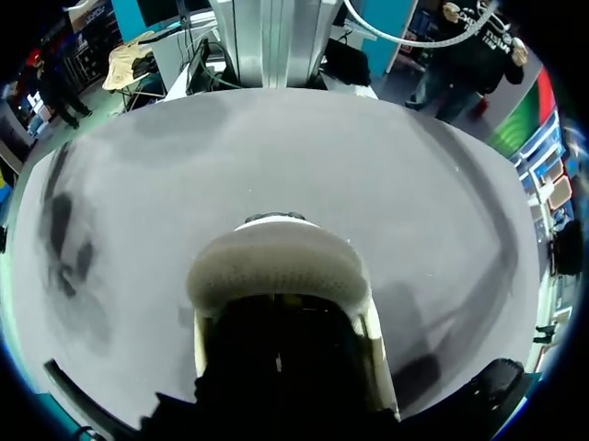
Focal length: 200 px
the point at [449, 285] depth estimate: 15 centimeters.
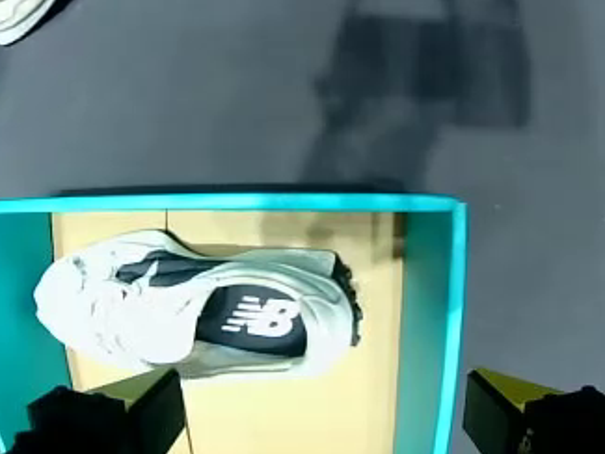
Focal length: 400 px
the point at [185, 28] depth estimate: 34 centimeters.
